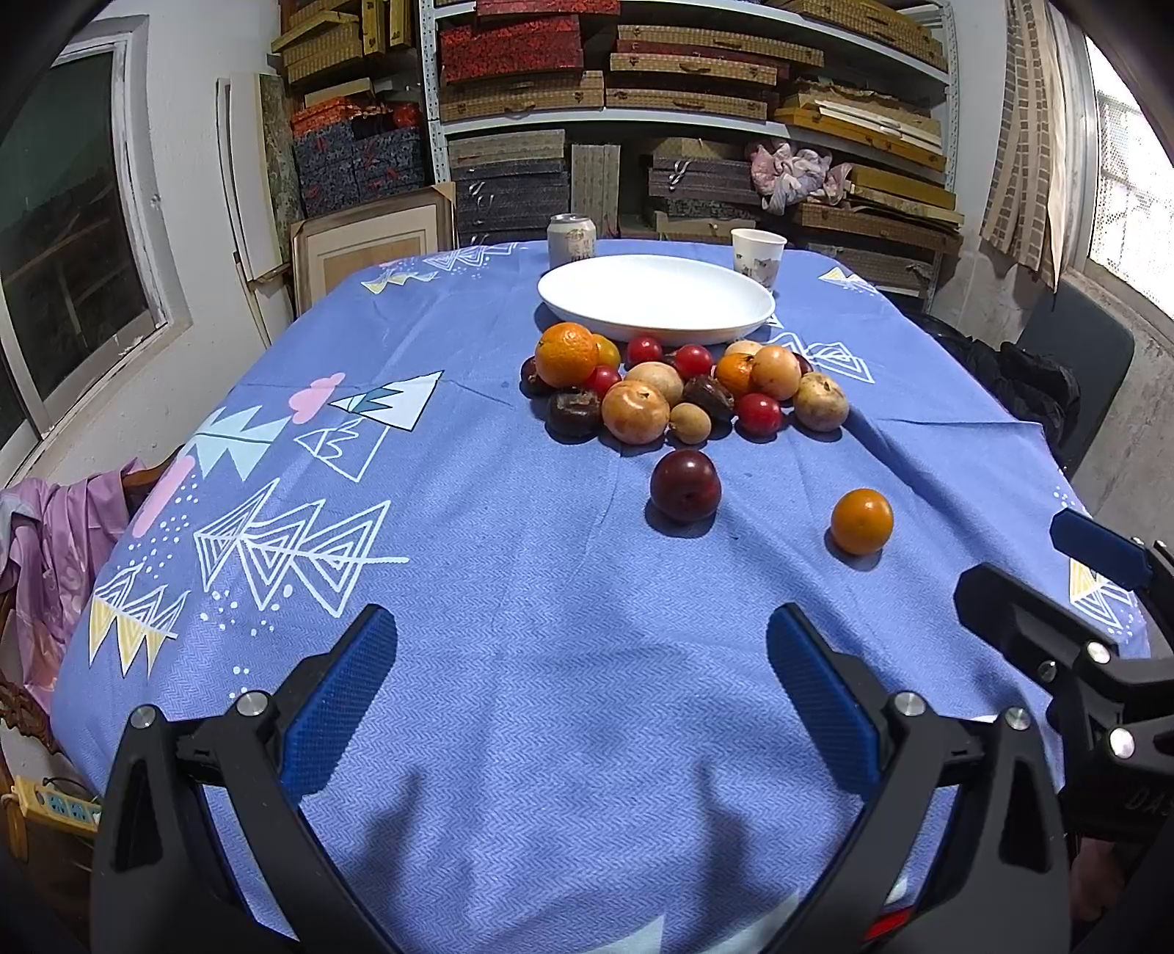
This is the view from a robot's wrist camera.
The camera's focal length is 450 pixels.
Suppose a depth sensor read the paper cup as exactly as far away as the small orange fruit at (569,352), and the reading for the small orange fruit at (569,352) was accurate. Was the reading for the paper cup too high or too low?

too low

Which way, right or left in the camera's view, would the small orange fruit at (569,352) move if kicked on the side turned toward the paper cup?

left

If the arm was aimed at the paper cup but stopped at the small orange fruit at (569,352), on which side of its target did it miss, left or right?

left

